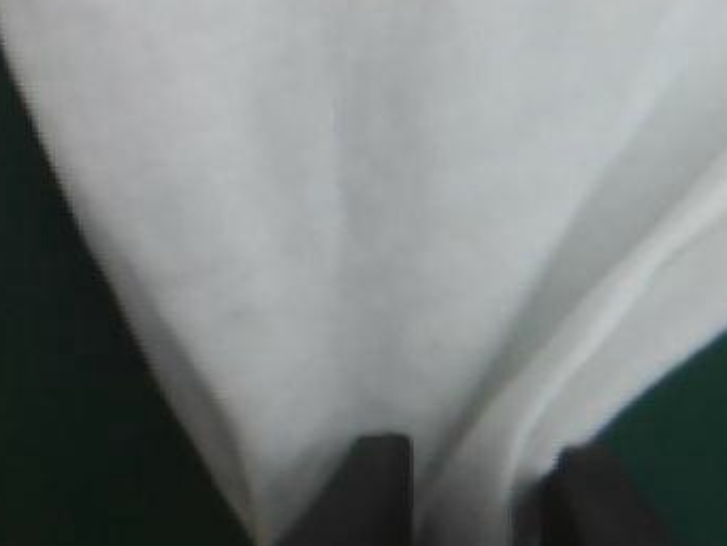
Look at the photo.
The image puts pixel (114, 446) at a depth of 13.4 cm.
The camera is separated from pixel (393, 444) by 11.4 cm.
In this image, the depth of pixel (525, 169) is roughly 12.8 cm.
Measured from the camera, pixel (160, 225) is 12.2 cm away.
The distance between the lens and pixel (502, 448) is 11.7 cm.
